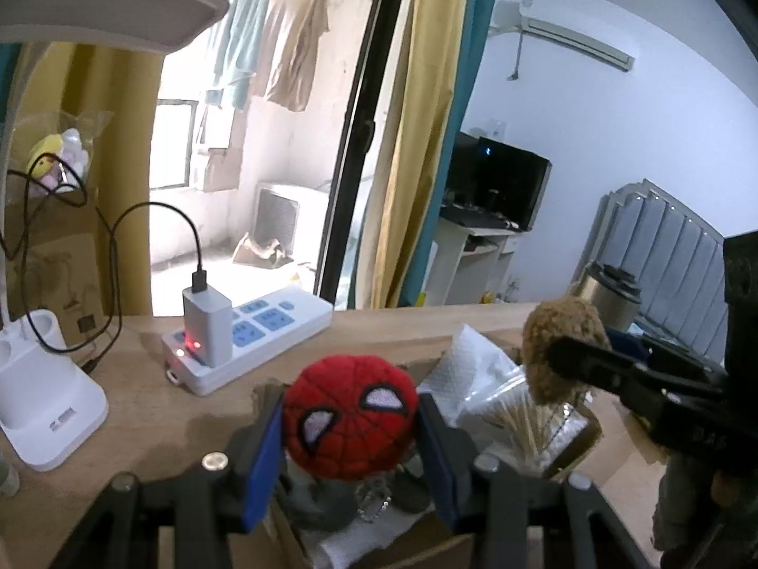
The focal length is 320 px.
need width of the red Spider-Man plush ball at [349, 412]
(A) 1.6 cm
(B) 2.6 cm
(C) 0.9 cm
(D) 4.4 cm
(D)

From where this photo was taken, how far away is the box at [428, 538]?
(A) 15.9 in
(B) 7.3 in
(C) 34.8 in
(B)

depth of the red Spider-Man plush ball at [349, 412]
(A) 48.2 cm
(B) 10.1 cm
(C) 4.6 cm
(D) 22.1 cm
(B)

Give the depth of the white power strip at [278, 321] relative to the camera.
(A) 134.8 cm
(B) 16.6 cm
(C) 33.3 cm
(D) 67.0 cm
(C)

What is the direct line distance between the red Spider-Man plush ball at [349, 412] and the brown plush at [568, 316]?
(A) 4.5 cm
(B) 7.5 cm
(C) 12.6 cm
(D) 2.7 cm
(C)

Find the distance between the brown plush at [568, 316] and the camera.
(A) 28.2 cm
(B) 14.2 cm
(B)

